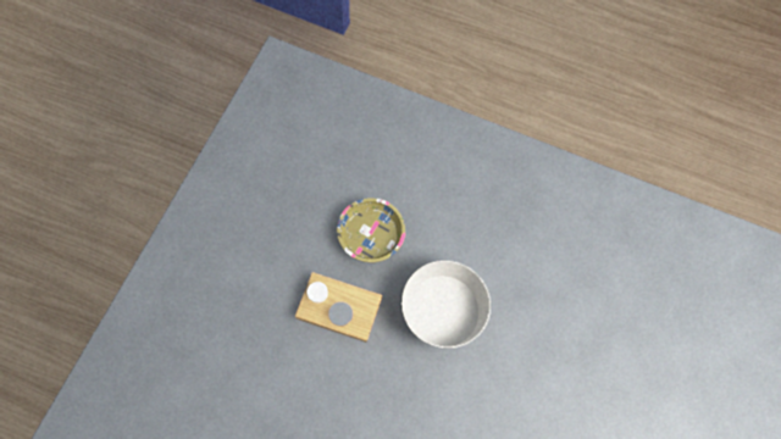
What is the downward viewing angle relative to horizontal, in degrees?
69°
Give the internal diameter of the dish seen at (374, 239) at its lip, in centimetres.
9.5 cm
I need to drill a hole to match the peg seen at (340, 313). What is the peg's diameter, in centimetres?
3.6 cm
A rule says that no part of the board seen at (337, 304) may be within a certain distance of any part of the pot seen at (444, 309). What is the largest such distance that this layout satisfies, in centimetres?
3.5 cm
